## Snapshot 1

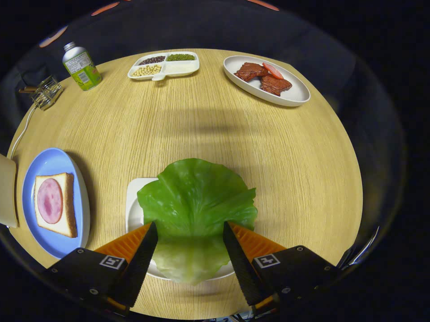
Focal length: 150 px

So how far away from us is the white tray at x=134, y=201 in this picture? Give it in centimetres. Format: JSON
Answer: {"answer_cm": 14}
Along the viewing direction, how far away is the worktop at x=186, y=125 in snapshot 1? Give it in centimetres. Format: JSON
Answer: {"answer_cm": 20}
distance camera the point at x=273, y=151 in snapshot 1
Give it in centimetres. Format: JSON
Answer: {"answer_cm": 20}
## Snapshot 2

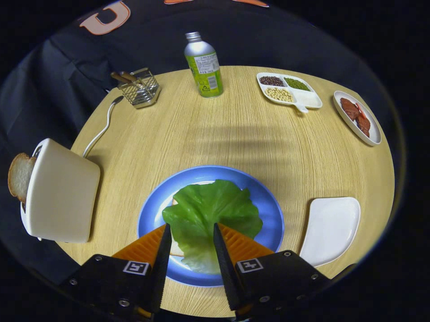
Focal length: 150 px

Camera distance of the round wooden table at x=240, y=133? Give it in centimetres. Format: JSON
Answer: {"answer_cm": 28}
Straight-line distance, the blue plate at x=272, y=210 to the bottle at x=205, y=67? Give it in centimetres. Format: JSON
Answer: {"answer_cm": 31}
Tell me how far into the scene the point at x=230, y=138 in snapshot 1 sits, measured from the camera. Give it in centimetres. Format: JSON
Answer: {"answer_cm": 20}
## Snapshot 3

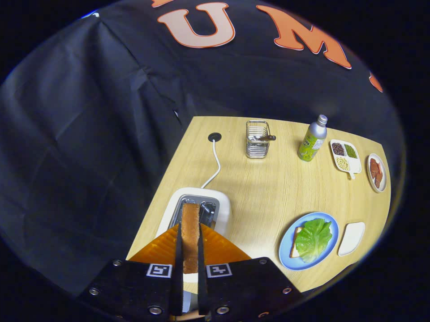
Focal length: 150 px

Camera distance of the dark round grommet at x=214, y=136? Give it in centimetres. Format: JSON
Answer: {"answer_cm": 61}
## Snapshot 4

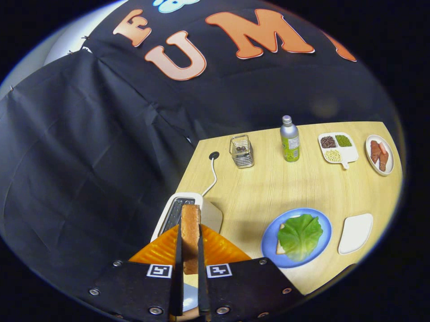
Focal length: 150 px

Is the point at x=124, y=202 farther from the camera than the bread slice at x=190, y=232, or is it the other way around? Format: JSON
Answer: {"answer": "point at x=124, y=202"}
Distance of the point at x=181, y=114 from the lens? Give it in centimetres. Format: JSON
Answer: {"answer_cm": 95}
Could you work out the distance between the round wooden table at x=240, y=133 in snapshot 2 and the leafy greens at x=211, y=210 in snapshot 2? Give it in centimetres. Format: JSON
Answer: {"answer_cm": 17}
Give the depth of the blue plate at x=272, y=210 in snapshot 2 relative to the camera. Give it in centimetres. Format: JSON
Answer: {"answer_cm": 18}
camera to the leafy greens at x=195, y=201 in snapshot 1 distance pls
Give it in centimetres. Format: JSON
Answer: {"answer_cm": 13}
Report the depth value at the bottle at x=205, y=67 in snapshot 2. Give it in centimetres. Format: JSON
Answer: {"answer_cm": 24}
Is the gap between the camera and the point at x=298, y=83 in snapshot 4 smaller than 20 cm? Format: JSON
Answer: {"answer": false}
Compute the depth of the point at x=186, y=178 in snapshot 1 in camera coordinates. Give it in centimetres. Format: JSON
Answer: {"answer_cm": 14}
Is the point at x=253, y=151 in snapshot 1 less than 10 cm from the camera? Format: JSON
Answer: {"answer": false}
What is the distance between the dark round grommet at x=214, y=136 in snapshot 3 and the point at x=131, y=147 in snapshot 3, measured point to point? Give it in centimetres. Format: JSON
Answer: {"answer_cm": 48}
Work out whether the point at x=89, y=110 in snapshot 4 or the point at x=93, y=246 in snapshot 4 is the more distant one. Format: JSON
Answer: {"answer": "point at x=89, y=110 in snapshot 4"}
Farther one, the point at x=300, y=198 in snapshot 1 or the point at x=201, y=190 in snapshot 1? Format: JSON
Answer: {"answer": "point at x=300, y=198 in snapshot 1"}
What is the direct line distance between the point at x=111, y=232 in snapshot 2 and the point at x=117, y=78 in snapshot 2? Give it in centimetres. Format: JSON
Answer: {"answer_cm": 37}
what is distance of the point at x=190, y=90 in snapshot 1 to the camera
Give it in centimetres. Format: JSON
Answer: {"answer_cm": 23}
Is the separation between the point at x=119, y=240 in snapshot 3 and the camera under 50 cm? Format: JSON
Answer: {"answer": false}
